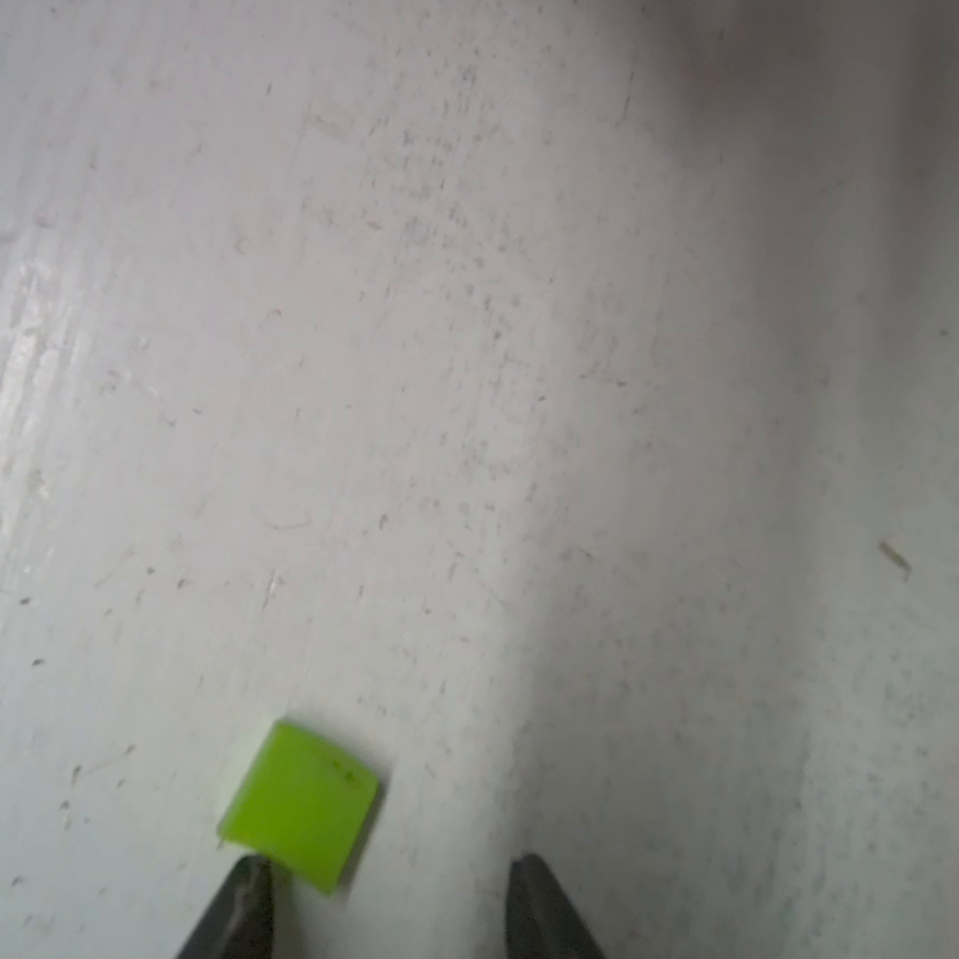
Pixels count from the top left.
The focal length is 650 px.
Operator: The green cap seen at (300, 808) width?
[A] 3.1 centimetres [B] 2.0 centimetres
Robot: B
Operator: Where along the depth axis is the green cap seen at (300, 808), counting from the camera?
[A] 4.7 centimetres [B] 2.2 centimetres [C] 9.8 centimetres
Robot: C
